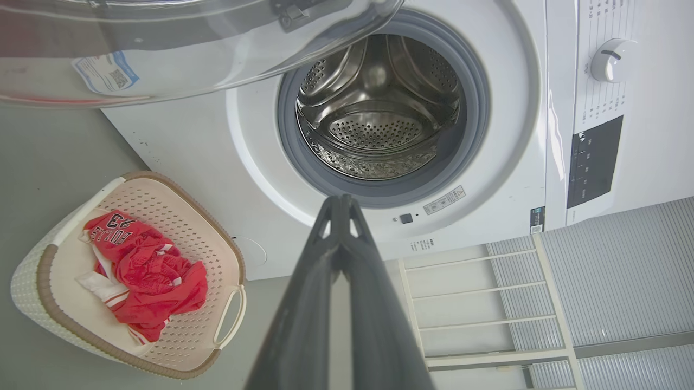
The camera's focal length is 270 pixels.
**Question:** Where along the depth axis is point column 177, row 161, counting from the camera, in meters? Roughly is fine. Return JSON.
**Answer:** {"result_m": 0.52}

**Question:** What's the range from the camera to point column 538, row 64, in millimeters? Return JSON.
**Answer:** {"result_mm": 353}

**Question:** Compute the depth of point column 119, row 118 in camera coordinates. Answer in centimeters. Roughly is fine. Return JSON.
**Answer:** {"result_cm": 48}

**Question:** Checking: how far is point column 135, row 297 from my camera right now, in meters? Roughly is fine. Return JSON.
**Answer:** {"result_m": 0.41}

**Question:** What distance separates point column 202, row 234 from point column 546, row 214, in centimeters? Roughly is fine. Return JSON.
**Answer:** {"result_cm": 65}

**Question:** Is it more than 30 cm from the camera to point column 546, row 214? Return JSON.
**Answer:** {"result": true}

